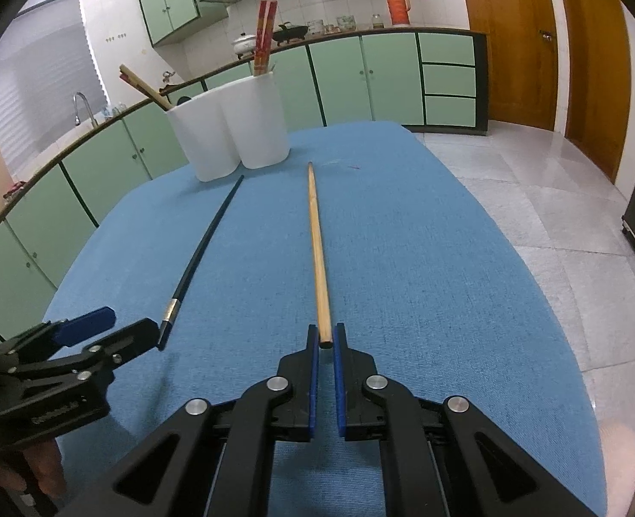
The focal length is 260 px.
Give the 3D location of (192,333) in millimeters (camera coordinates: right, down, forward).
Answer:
(-85, 50, 159)

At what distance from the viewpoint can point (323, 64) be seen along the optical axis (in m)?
1.422

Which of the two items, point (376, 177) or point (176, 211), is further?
point (176, 211)

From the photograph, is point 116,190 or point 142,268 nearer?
point 142,268

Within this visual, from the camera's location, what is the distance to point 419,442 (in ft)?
0.158

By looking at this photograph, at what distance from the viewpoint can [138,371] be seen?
142 mm

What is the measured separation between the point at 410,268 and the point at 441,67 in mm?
1764

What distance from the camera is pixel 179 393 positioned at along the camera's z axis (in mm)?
127

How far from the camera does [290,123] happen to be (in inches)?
71.93

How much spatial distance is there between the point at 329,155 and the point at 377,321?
0.240 metres

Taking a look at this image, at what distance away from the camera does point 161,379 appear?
13.6 centimetres

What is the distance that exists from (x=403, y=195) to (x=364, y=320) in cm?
12.9

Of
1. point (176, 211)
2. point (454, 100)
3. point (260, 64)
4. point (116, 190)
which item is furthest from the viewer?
point (454, 100)

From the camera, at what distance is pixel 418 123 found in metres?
1.555

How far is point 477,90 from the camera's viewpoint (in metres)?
1.222

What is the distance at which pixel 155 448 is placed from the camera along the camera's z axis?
1.70 inches

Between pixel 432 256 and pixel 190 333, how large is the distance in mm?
171

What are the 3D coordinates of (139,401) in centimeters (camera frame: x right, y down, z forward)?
(-11.9, 9.3, 12.5)

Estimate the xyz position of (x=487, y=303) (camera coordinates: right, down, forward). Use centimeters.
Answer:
(9.7, 2.6, 12.7)

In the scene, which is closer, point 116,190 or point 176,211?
point 176,211

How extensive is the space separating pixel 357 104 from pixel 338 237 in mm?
1766

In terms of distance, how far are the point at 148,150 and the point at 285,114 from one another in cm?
102.9

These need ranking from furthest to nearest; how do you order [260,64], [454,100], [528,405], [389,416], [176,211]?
[454,100]
[176,211]
[260,64]
[528,405]
[389,416]
